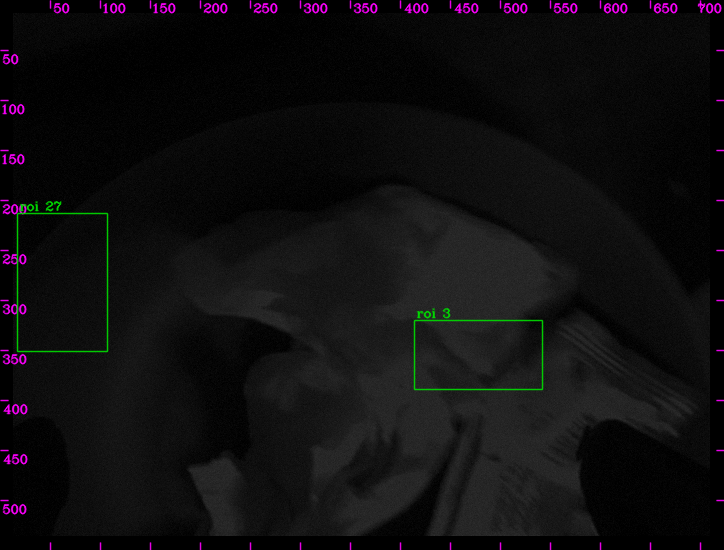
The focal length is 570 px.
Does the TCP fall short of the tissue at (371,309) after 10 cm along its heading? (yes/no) no
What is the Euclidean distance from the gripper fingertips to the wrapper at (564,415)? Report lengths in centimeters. 9.6 cm
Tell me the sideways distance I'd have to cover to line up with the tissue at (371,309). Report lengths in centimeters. right: 1.4 cm
